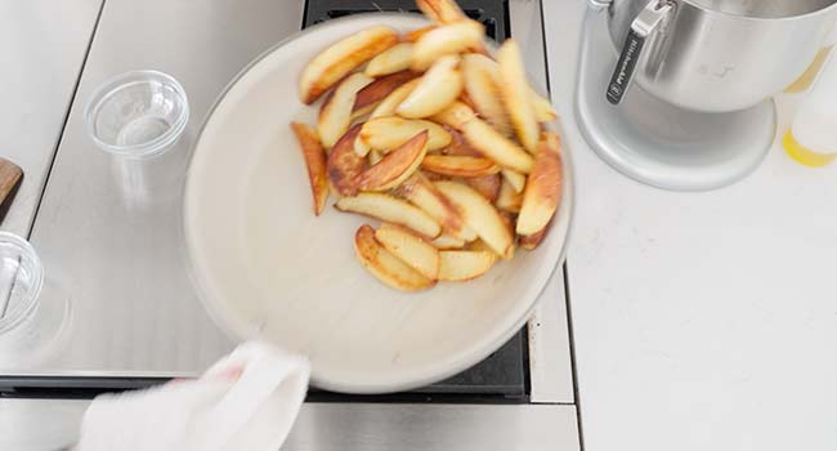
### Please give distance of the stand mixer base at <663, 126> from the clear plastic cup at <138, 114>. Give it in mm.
434 millimeters

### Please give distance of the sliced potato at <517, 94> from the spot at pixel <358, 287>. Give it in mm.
182 millimeters

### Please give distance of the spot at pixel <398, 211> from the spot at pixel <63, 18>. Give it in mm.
406 millimeters

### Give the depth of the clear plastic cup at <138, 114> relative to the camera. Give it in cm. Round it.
105 centimeters

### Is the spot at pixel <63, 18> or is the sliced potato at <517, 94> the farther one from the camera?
the spot at pixel <63, 18>

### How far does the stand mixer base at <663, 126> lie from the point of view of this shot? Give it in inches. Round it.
40 inches

